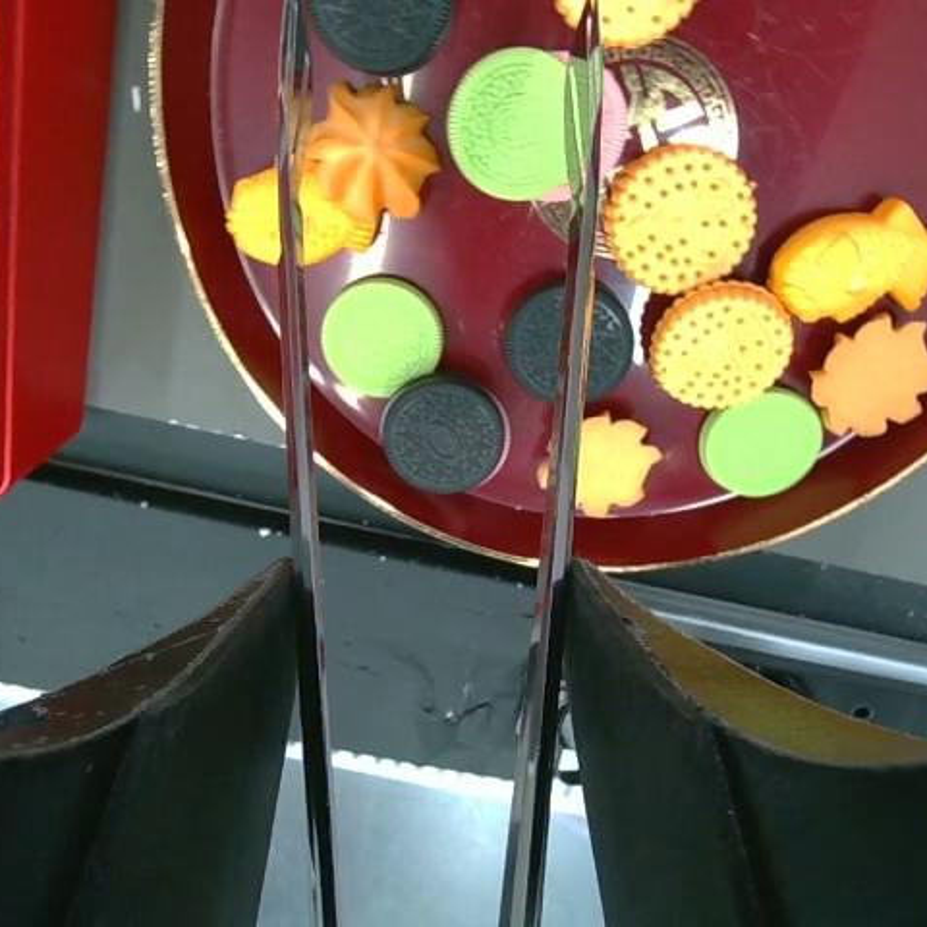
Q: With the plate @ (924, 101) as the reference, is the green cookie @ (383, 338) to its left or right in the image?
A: Left
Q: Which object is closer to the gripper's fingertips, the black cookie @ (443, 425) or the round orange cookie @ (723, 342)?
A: The black cookie
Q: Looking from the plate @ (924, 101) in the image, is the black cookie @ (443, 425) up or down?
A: Down
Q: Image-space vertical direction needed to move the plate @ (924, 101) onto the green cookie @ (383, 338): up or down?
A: Down
